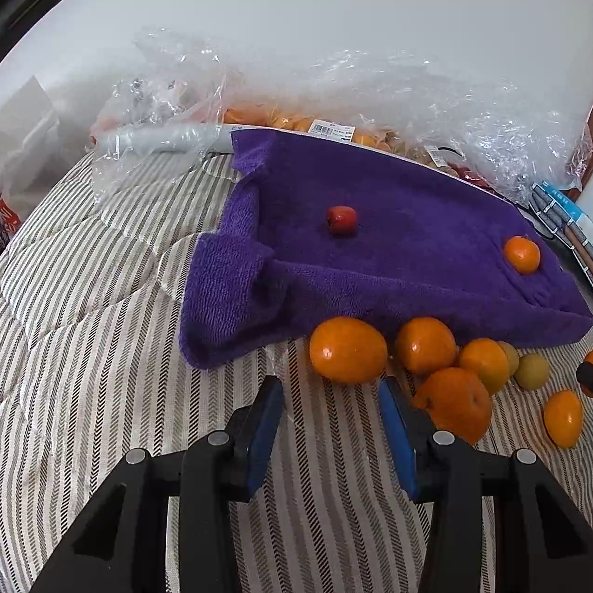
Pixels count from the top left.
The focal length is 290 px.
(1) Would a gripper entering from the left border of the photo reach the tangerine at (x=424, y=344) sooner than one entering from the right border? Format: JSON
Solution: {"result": "no"}
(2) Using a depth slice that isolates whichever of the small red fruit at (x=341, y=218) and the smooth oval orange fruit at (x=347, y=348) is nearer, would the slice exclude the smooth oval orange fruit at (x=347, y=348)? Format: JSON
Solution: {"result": "no"}
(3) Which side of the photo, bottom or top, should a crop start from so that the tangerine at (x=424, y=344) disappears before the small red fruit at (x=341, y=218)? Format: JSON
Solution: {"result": "bottom"}
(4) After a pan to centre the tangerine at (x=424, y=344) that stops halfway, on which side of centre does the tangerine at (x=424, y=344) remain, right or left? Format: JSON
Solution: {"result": "right"}
